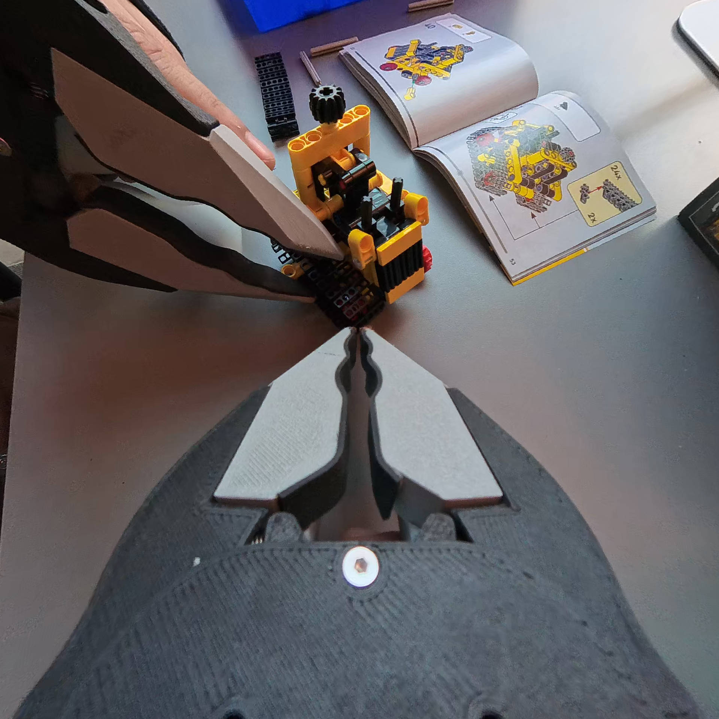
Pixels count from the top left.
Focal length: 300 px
Input: What distance is the black gear at (327, 103) from the camera at? A rough figure will do. Spell it out.
Output: one hundred fourteen millimetres
Input: Say how far the grey table at (545, 389) is from point (626, 493). A rough figure will do. Spell it out.
Output: fifty-five millimetres
Input: Which has the larger depth value, point (114, 120) or the grey table at (545, 389)?
Output: the grey table at (545, 389)
Input: Quick one: depth of the fitted track at (342, 291)? A rough figure will do. Spell it out.
Output: one hundred fifty-five millimetres
